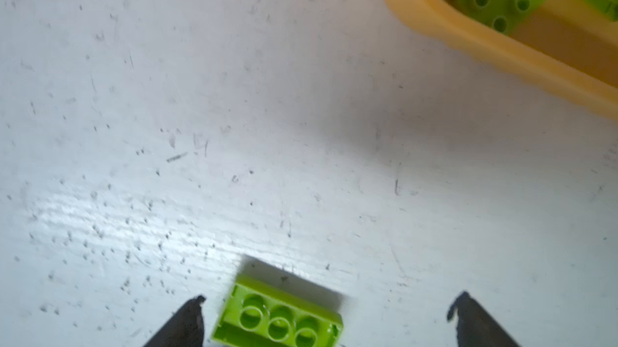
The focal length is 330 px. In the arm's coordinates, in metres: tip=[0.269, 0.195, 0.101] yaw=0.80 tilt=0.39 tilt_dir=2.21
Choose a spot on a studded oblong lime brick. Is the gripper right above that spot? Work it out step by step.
Studded oblong lime brick: at (279, 328)
Going straight down, the gripper lands at: (318, 208)
Error right in the image ≈ -0.022 m
Error up in the image ≈ -0.060 m
Image right, in the arm's axes = (cos(yaw), sin(yaw)) = (cos(0.80), sin(0.80)) = (0.697, 0.717)
Image up, in the arm's axes = (-sin(yaw), cos(yaw)) = (-0.717, 0.697)
Move = error right × image right + error up × image up = -0.022 × (0.697, 0.717) + (-0.060) × (-0.717, 0.697) = (0.028, -0.058) m
Goal = tip + move = (0.269, 0.195) + (0.028, -0.058) = (0.297, 0.137) m
Length of the move = √(0.028² + (-0.058)²) = 0.064 m
Lined up (within 0.02 m)? 0.064 ≥ 0.02, so no
